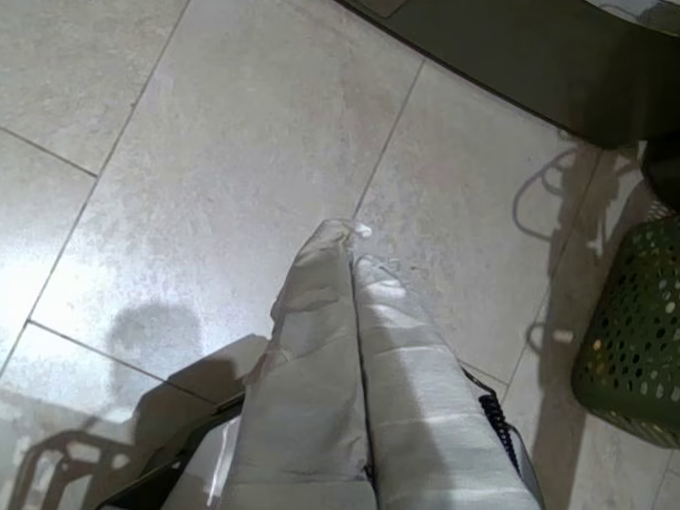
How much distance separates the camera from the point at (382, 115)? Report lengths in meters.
1.107 m or so.

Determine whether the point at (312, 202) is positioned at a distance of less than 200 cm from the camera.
Yes

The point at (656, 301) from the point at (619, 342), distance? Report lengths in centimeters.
About 8.0 cm apart.

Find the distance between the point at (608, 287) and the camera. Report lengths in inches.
Its depth is about 47.2 in.

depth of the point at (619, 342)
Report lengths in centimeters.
The depth is 110.7 cm.

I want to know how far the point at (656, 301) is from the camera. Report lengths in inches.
It's roughly 42.4 in from the lens.

